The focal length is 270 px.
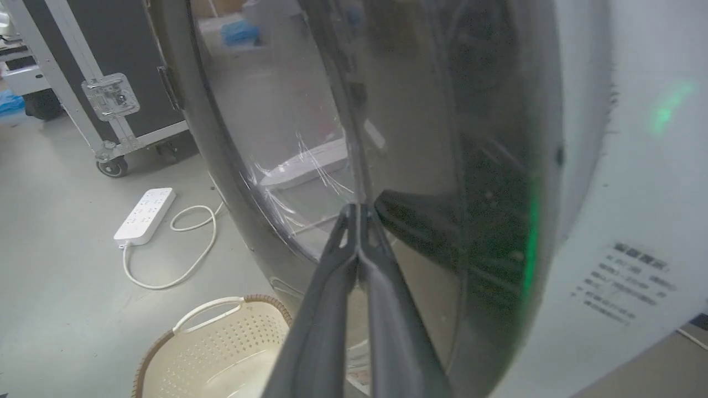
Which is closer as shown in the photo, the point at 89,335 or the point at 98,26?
the point at 89,335

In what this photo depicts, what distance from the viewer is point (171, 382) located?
42.8 centimetres

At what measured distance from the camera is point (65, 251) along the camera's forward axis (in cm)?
76.7

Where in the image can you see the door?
(276,138)

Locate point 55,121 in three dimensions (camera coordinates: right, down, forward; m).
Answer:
(-1.823, -0.464, 1.565)

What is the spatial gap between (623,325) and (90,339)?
87.8 centimetres

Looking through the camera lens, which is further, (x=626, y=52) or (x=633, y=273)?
(x=633, y=273)

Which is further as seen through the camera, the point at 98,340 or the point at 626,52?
the point at 98,340

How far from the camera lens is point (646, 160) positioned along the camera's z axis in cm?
9.8

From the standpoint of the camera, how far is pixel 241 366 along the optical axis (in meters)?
0.521

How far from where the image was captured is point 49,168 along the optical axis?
114.0 centimetres

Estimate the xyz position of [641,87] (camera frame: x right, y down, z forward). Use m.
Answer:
(0.104, -0.039, 0.091)

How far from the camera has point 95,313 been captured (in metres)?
0.617

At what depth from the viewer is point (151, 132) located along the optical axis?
958 millimetres

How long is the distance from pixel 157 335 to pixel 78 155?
3.943ft

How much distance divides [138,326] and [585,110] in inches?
32.36

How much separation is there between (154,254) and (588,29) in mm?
948

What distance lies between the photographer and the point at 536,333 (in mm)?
175
